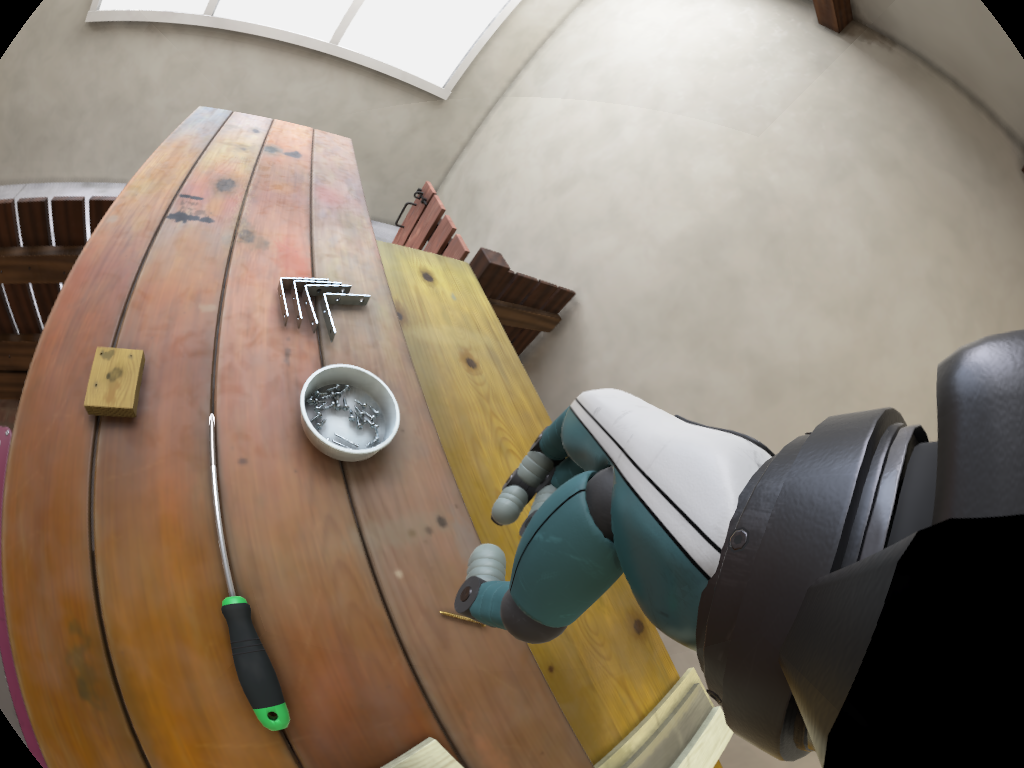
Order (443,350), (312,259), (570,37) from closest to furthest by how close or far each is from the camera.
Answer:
1. (312,259)
2. (443,350)
3. (570,37)

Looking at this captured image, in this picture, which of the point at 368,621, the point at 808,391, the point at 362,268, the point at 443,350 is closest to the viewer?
the point at 368,621

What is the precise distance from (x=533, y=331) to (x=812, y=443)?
1.496m

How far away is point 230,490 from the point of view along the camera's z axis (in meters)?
0.215

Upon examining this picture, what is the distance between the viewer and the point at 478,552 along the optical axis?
142 millimetres

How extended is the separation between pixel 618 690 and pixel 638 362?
1044 millimetres

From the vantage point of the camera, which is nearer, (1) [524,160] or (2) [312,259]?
(2) [312,259]

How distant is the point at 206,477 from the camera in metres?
0.206

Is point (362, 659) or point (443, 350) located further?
point (443, 350)

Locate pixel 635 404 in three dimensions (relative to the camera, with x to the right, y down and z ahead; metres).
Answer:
(0.038, 0.006, 0.108)

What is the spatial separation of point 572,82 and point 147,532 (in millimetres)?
2157

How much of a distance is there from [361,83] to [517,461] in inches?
83.86

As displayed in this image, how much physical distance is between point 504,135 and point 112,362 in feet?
7.083

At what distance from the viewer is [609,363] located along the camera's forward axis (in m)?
1.327

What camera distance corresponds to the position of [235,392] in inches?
10.28

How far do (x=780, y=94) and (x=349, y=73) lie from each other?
6.622 feet

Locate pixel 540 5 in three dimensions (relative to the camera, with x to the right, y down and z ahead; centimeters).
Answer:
(16.5, -219.7, 129.8)

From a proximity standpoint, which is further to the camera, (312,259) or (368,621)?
(312,259)

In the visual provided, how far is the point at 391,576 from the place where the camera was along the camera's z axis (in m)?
0.257

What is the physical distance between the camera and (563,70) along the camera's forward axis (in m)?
1.449

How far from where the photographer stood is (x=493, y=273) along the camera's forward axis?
101.2 centimetres

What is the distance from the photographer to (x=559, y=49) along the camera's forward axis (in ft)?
4.791

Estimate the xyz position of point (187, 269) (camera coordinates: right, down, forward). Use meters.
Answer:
(-0.366, -0.129, 0.282)
